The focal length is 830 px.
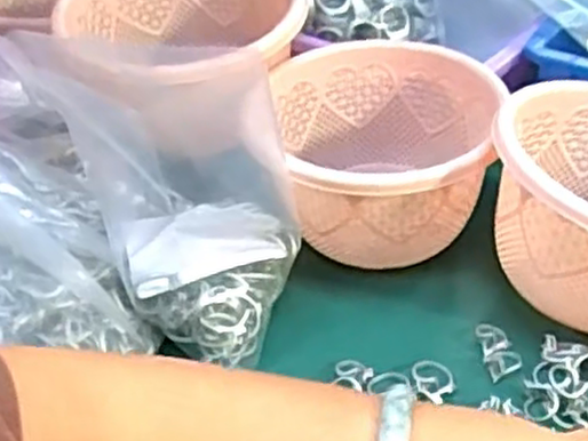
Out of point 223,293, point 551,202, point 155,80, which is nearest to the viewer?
point 551,202

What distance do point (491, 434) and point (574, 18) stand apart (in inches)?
15.65

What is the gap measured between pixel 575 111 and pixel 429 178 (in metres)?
0.114

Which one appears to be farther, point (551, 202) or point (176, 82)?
point (176, 82)

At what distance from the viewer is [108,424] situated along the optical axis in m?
0.260

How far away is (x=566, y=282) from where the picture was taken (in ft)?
1.310

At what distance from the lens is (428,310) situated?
46.3 cm

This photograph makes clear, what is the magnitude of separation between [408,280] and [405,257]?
1.5 centimetres

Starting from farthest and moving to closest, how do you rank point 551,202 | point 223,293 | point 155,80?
point 155,80 > point 223,293 > point 551,202

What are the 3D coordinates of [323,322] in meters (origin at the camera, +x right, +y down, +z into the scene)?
(0.016, 0.057, 0.459)

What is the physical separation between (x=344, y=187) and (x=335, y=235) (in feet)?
0.171

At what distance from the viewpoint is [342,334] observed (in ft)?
1.488

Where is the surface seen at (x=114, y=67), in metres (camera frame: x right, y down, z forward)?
(-0.096, -0.082, 0.468)

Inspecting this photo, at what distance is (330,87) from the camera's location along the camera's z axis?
53.5 cm

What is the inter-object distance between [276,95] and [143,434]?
0.293 metres

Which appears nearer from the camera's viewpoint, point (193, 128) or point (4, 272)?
point (4, 272)

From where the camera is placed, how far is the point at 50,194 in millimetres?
462

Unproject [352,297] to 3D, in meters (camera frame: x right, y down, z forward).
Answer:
(0.034, 0.045, 0.476)

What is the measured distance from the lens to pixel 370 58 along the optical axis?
0.526 meters

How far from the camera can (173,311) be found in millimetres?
429

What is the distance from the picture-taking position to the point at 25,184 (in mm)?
460

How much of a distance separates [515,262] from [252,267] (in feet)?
0.452

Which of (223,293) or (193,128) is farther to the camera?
(193,128)
